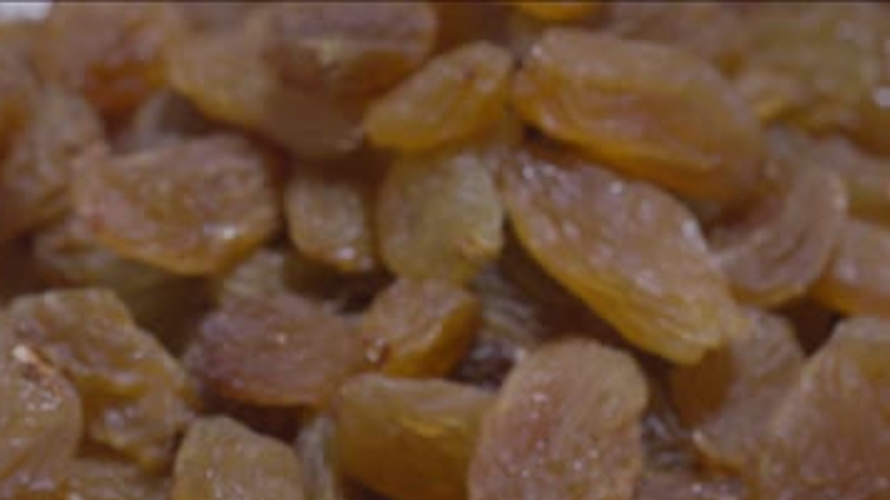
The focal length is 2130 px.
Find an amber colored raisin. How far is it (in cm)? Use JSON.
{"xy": [622, 252], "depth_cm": 12.2}
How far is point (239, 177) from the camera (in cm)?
13.0
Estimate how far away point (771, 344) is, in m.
0.124
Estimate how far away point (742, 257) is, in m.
0.126
